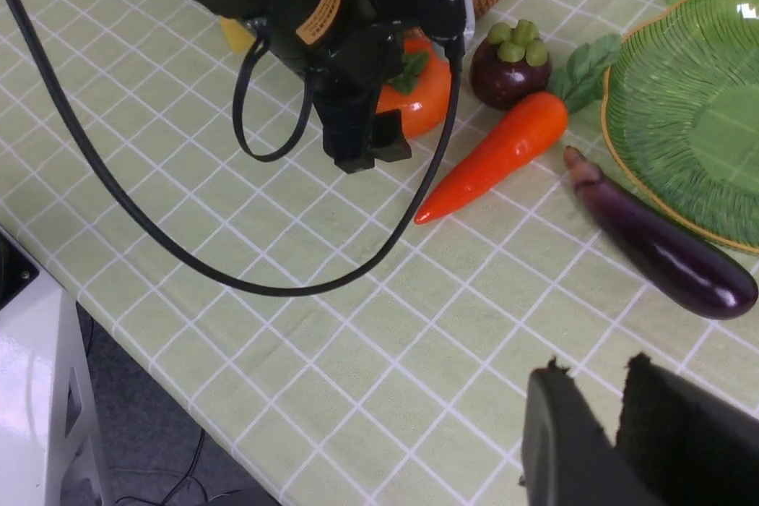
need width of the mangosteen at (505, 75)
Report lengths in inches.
I'd say 2.5 inches.
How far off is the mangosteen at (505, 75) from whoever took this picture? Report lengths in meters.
0.516 meters or so.
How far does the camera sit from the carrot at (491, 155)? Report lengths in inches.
19.6 inches or so.
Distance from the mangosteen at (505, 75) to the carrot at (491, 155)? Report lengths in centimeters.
The distance is about 7.0 centimeters.
